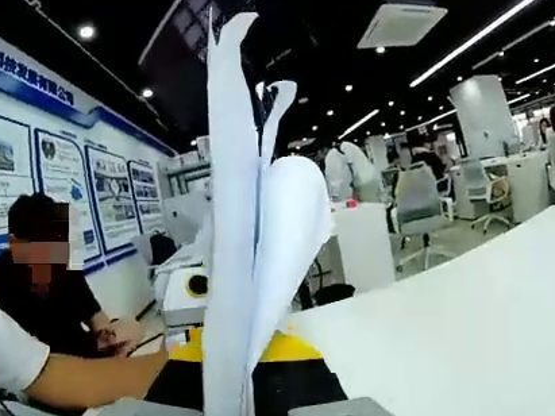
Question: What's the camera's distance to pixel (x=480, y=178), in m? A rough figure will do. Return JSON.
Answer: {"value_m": 2.9}

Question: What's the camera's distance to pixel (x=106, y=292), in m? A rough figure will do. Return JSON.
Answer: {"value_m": 2.2}

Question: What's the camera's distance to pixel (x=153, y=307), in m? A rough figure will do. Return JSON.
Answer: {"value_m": 3.0}

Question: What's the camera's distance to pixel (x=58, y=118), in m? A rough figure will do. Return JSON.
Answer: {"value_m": 1.9}

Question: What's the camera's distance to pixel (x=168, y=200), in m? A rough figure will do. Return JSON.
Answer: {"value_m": 4.5}

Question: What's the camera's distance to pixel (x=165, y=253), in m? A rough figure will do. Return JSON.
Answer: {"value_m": 2.7}

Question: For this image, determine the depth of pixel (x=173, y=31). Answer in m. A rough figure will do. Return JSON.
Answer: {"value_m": 0.7}

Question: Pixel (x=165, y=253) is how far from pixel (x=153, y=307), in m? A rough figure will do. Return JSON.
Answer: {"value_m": 0.9}

